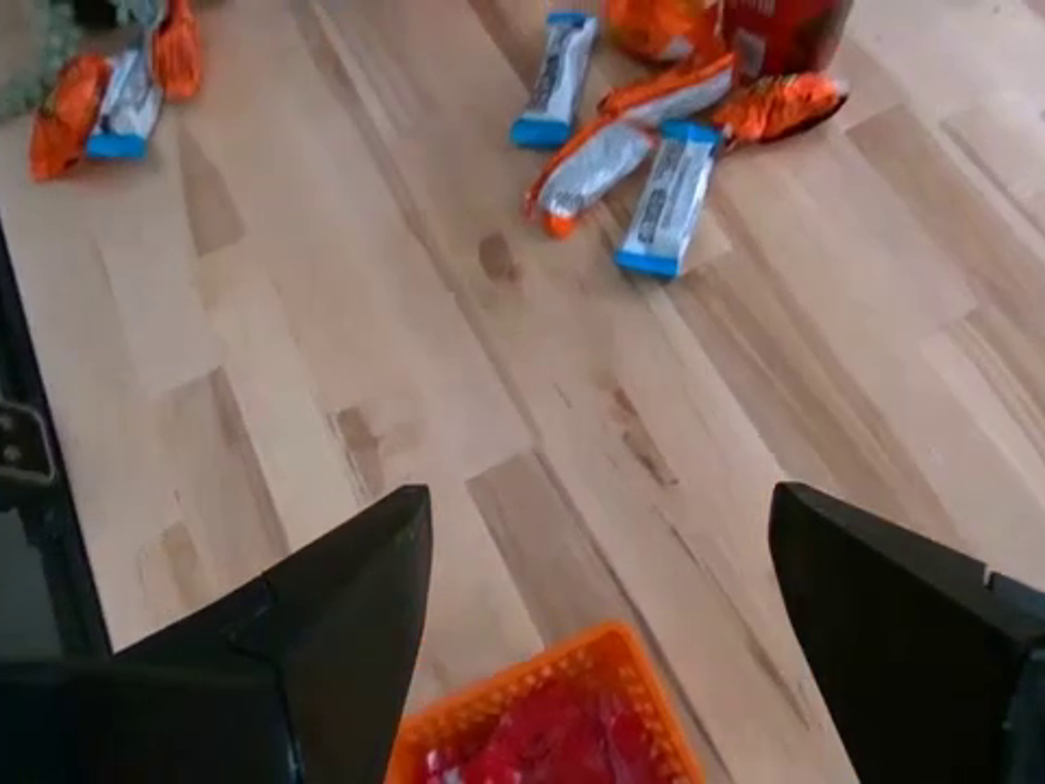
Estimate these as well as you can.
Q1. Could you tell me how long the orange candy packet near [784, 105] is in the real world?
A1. Looks like 7.0 cm.

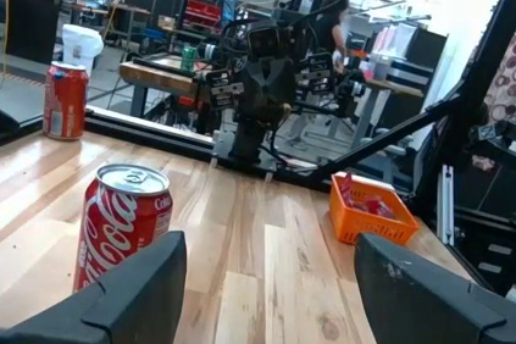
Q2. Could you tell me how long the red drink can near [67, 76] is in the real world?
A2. Looks like 12.2 cm.

